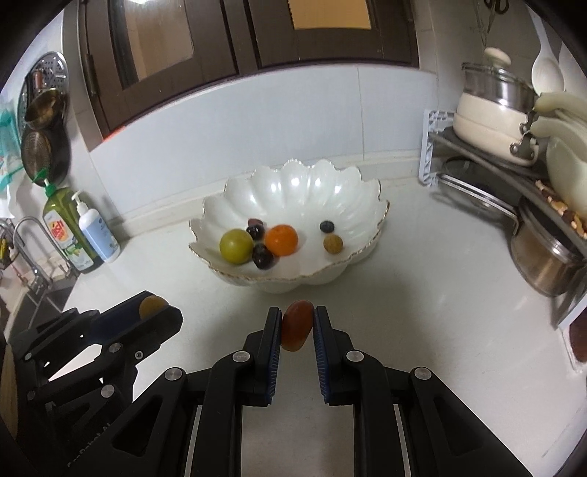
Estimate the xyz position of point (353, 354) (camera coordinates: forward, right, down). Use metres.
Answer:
(0.081, 0.022, 0.040)

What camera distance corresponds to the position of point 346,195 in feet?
1.184

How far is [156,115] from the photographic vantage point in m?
0.310

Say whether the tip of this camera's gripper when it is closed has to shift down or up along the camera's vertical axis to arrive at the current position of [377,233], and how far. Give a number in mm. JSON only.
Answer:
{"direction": "up", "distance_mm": 57}

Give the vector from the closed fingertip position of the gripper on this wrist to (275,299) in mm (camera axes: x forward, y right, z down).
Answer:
(151, -28, 22)

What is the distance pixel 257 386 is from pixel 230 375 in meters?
0.010

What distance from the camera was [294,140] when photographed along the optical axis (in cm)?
39.5

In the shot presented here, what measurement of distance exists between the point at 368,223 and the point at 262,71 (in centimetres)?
36.2

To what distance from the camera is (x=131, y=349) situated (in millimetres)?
82

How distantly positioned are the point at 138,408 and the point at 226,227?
1.126 ft

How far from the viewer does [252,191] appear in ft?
1.340

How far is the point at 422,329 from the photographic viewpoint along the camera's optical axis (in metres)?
0.216

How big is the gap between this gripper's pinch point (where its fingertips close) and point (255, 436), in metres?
0.150

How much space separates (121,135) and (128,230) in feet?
0.794

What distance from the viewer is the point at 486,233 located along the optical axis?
0.972ft

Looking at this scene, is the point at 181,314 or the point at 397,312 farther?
the point at 397,312

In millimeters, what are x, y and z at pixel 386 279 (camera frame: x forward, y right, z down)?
(274, 115, 34)

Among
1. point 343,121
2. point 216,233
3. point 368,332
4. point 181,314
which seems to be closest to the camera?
point 181,314

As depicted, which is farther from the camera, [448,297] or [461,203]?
[461,203]

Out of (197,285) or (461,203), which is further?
(461,203)

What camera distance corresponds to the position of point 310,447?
0.492ft

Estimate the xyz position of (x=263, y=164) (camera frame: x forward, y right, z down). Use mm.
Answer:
(422, -66, -175)

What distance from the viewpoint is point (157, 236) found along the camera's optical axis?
44.1 centimetres

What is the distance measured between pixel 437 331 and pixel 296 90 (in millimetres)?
424

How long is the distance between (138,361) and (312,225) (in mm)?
311

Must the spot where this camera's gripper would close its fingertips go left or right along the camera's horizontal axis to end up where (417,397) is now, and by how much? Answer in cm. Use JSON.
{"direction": "right", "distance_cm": 3.7}

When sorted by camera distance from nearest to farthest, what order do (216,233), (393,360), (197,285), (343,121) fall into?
(393,360) < (197,285) < (216,233) < (343,121)
